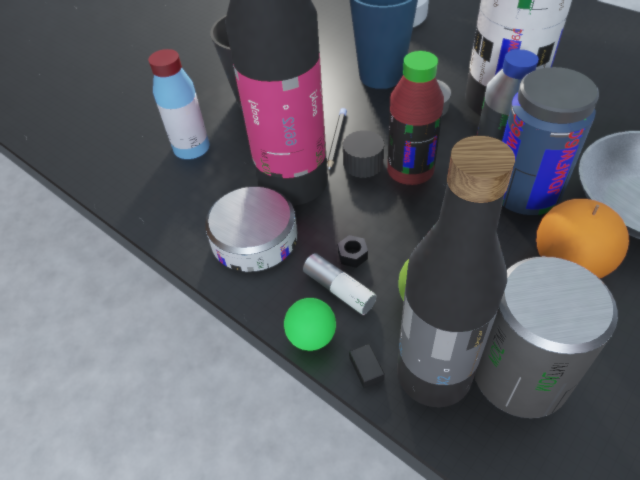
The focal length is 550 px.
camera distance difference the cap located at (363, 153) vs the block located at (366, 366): 5 inches
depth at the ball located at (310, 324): 17 inches
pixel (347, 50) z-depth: 29 inches
